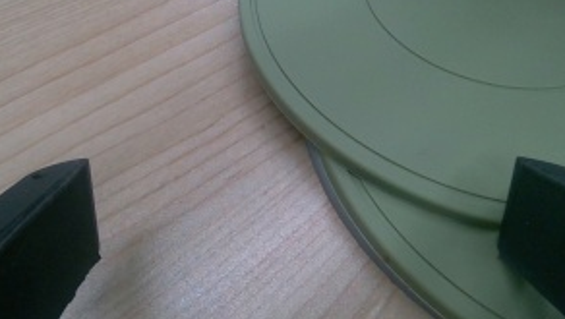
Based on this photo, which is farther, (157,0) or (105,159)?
(157,0)

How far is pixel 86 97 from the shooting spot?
0.13 metres

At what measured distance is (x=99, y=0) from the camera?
0.499 feet

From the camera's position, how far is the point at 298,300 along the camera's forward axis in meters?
0.10

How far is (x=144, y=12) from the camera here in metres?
0.15

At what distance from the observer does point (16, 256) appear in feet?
0.20

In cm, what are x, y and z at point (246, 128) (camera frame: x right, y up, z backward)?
(-1.1, 1.0, -12.9)

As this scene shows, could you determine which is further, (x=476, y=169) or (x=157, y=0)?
(x=157, y=0)

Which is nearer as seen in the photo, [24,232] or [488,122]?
[24,232]

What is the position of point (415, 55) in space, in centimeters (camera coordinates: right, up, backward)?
(3.5, 2.8, -11.2)

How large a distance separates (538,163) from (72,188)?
0.09m

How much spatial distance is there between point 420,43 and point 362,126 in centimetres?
3.3

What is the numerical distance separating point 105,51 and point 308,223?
91mm

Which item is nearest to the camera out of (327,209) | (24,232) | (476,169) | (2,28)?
(24,232)

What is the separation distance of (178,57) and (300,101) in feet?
0.19

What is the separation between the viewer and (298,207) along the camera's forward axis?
0.12 meters

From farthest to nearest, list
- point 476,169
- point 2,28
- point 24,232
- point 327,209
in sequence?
point 2,28 > point 327,209 > point 476,169 > point 24,232

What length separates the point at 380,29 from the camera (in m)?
0.12

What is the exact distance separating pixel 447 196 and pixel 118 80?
0.343 feet

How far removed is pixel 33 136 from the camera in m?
0.12

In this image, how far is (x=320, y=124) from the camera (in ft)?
0.33

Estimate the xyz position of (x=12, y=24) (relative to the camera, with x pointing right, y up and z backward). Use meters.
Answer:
(-0.099, 0.050, -0.145)
